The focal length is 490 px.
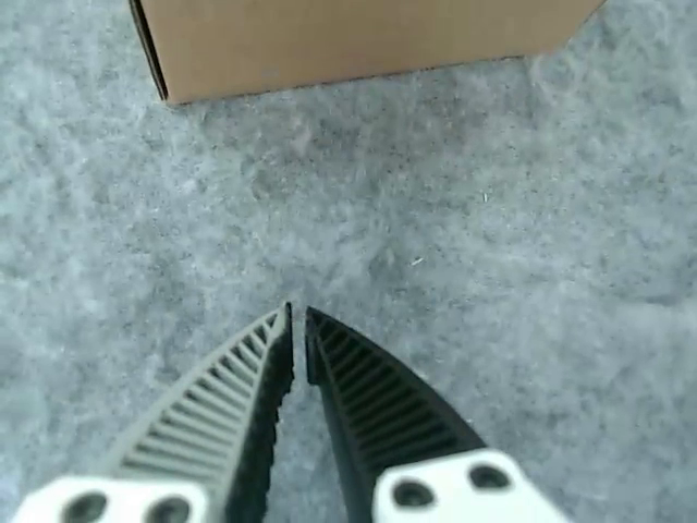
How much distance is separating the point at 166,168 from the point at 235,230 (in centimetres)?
3.2

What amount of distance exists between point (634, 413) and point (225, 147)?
0.601 feet

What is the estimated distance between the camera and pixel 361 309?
17.8cm

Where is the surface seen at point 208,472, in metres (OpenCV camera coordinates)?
(-0.022, 0.035, 0.082)

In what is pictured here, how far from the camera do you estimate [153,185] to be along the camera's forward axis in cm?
17.1

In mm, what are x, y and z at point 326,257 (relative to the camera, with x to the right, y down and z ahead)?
(-5, -1, 178)

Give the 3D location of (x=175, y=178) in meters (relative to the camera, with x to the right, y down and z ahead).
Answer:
(-0.057, -0.028, 0.172)

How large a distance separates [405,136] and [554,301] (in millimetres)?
85

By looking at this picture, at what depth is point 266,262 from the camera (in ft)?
0.573

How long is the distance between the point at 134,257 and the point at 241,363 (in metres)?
0.080

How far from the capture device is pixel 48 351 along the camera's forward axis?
0.161 m

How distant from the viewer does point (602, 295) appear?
192 millimetres

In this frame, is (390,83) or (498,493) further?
(390,83)

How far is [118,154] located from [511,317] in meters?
0.153

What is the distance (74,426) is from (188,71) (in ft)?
0.393

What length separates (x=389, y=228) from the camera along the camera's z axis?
0.598ft

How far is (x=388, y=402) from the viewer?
100mm

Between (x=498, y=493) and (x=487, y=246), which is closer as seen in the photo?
(x=498, y=493)

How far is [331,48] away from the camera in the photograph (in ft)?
0.534

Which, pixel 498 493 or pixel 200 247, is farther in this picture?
pixel 200 247

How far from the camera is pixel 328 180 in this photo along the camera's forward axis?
0.591 feet
